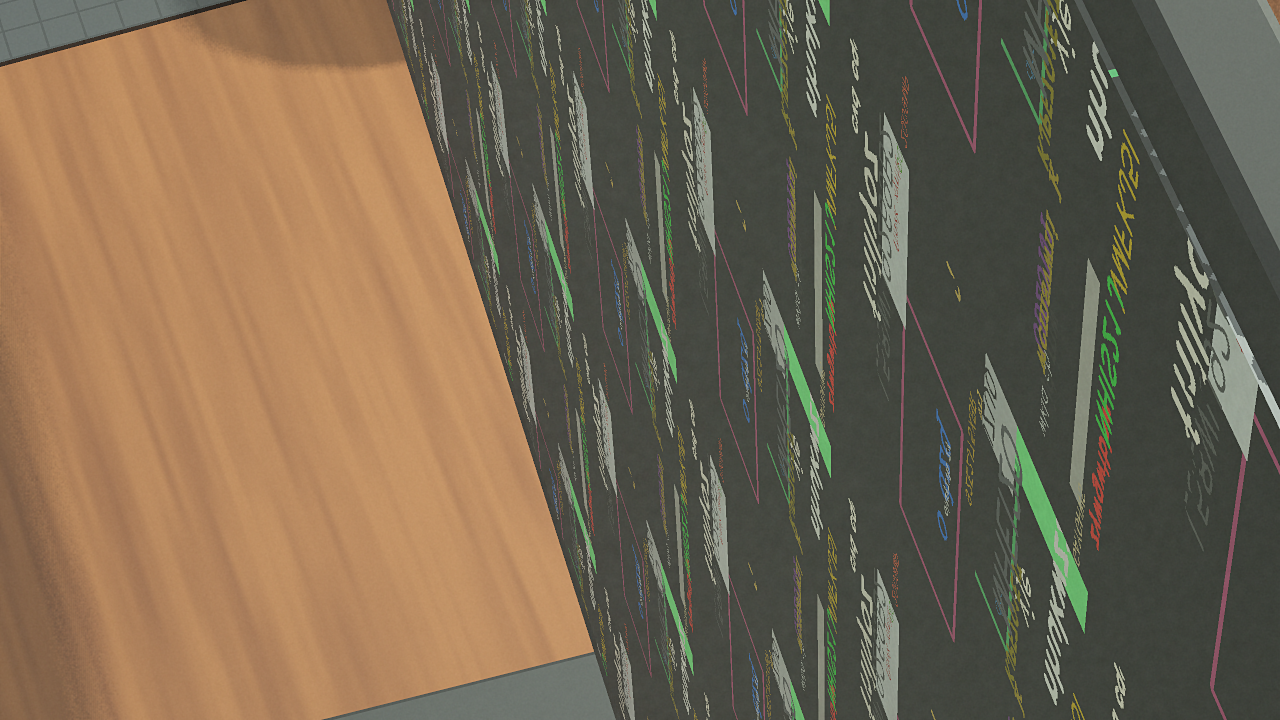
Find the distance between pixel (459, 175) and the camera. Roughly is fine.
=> around 0.68m
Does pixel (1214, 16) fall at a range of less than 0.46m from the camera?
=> yes
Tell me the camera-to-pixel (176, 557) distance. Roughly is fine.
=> around 0.77m
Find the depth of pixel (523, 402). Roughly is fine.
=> around 0.66m
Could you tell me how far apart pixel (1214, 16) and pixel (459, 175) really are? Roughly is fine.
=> around 0.45m
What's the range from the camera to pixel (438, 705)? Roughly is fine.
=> around 0.74m
